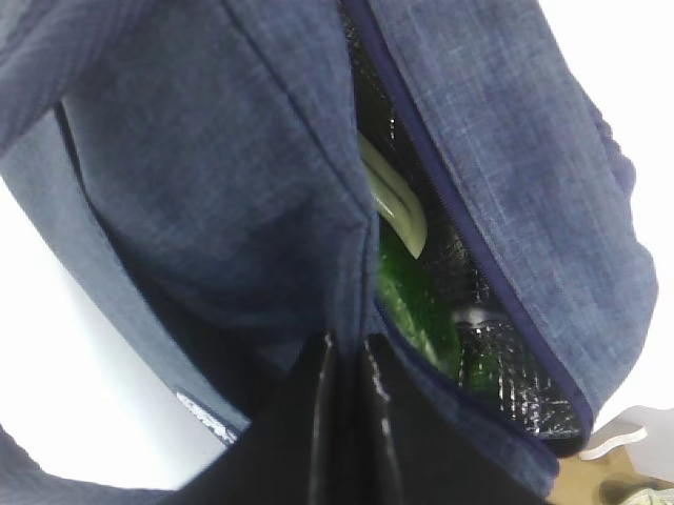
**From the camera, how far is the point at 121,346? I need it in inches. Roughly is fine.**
about 9 inches

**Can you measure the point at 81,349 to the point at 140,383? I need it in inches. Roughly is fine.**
about 1 inch

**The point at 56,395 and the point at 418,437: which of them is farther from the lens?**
the point at 56,395

